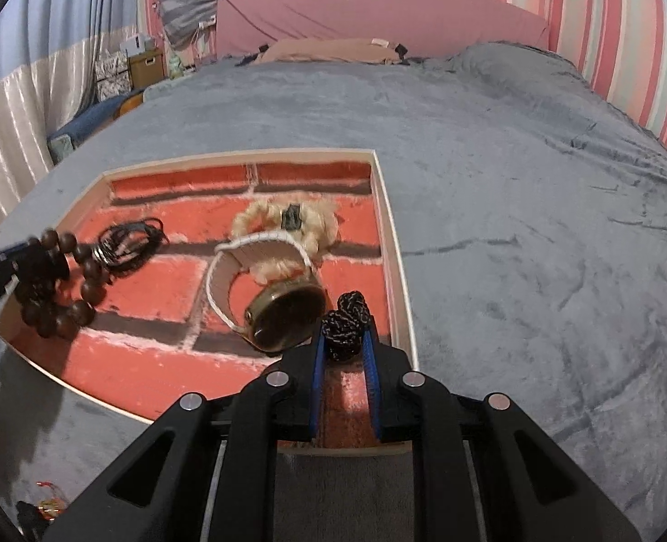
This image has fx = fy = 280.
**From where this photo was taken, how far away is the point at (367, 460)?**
11 cm

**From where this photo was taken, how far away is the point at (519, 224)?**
23 cm

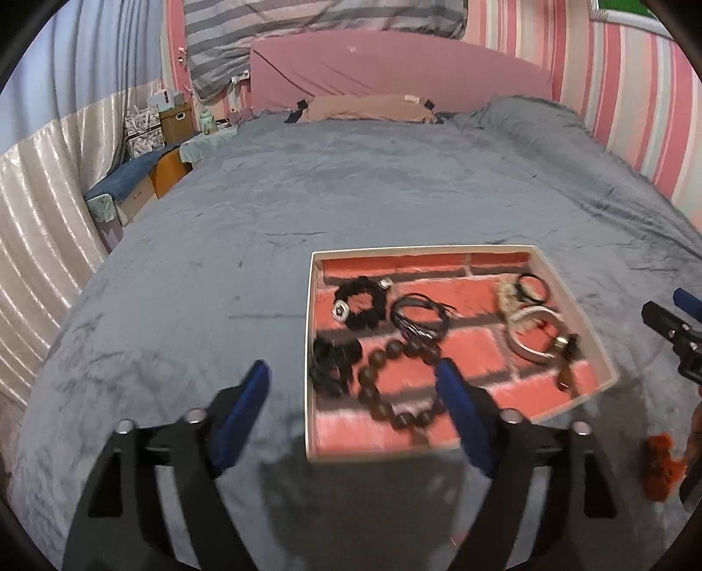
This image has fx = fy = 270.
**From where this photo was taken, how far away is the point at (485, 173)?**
64 cm

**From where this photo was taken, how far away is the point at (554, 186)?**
63 cm

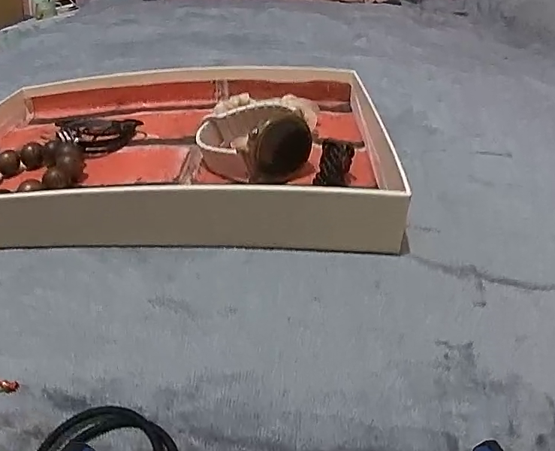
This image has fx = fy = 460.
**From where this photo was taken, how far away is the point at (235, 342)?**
18 cm

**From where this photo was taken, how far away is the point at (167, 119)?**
39 cm

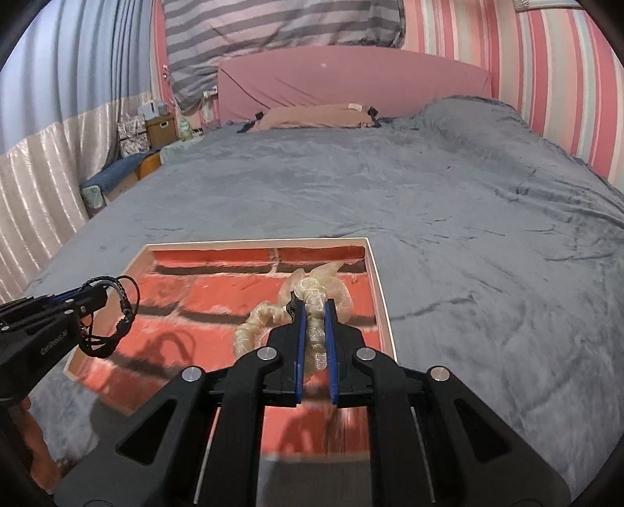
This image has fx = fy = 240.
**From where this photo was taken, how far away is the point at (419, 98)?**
125 cm

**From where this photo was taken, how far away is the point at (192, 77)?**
134 cm

